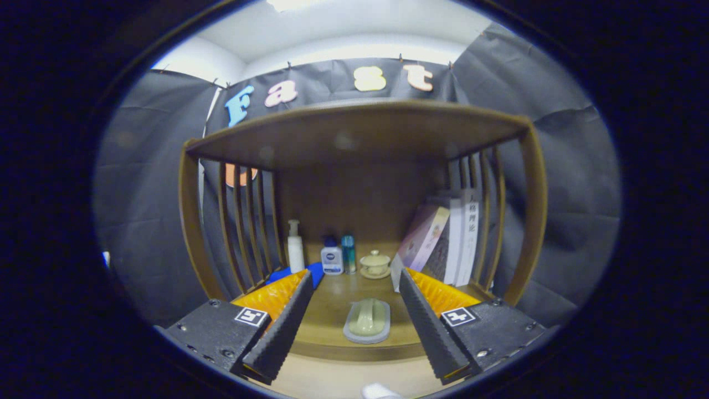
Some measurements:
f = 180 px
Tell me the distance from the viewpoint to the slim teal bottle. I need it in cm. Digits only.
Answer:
47.9
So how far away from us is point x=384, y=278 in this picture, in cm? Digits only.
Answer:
44.1
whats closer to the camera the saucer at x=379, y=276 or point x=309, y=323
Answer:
point x=309, y=323
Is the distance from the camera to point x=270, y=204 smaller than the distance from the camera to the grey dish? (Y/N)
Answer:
N
